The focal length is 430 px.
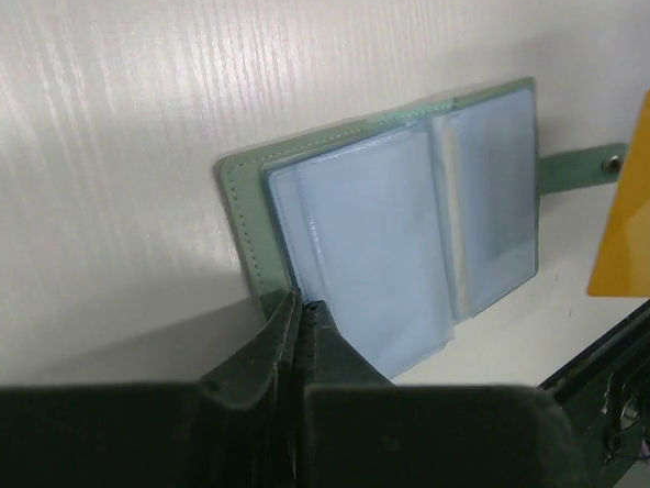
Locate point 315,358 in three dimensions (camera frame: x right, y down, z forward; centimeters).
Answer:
(-0.2, 2.4, 9.0)

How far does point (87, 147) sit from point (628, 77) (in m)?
0.307

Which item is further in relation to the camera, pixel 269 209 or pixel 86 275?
pixel 269 209

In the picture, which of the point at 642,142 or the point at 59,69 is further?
the point at 642,142

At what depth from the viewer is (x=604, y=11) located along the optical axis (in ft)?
0.790

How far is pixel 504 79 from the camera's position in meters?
0.203

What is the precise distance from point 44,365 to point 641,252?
213mm

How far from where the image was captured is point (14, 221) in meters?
0.108

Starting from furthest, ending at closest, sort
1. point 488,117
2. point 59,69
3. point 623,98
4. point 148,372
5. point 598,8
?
1. point 623,98
2. point 598,8
3. point 488,117
4. point 148,372
5. point 59,69

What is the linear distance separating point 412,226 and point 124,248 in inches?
4.17

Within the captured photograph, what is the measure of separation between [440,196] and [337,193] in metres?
0.052

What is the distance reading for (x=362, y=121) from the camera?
0.530ft

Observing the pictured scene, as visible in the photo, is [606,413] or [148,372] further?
[606,413]

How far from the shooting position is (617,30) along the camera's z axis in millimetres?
252

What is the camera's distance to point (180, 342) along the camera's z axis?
136 millimetres

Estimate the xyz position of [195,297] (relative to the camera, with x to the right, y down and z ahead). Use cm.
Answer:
(-4.1, 1.7, 13.7)

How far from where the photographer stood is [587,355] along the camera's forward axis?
11.91 inches

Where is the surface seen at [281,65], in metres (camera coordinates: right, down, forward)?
(-0.014, -0.058, 0.141)

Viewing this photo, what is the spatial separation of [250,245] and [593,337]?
0.276 metres

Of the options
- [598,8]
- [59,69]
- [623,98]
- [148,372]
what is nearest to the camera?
[59,69]

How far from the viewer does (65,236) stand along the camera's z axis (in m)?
0.115

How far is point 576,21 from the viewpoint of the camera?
0.228 meters

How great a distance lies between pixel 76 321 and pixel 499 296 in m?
0.187
